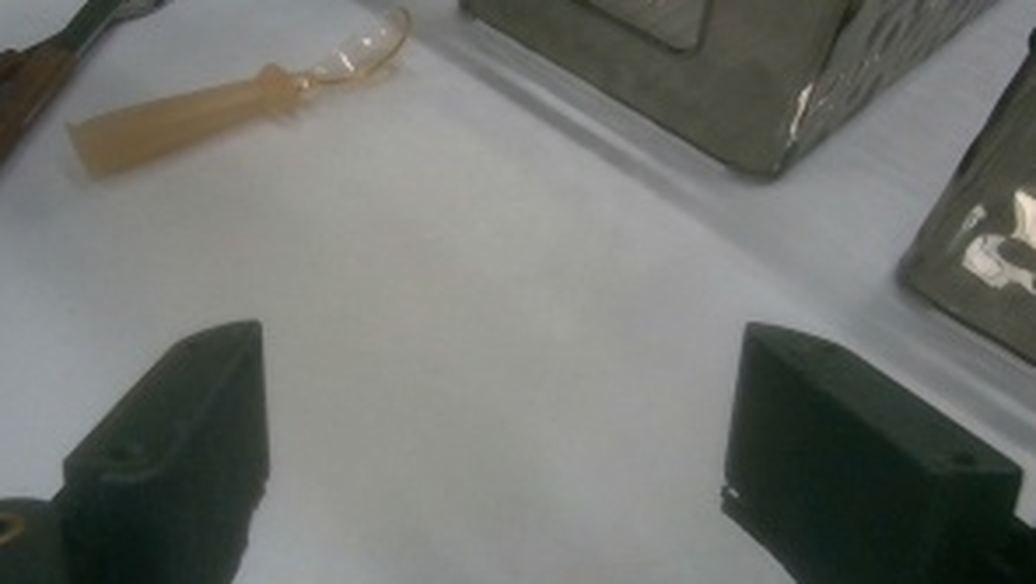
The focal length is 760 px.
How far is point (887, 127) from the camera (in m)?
0.254
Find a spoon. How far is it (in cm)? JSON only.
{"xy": [232, 99], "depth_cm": 27.1}
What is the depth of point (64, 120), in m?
0.285
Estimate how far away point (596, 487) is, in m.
0.186
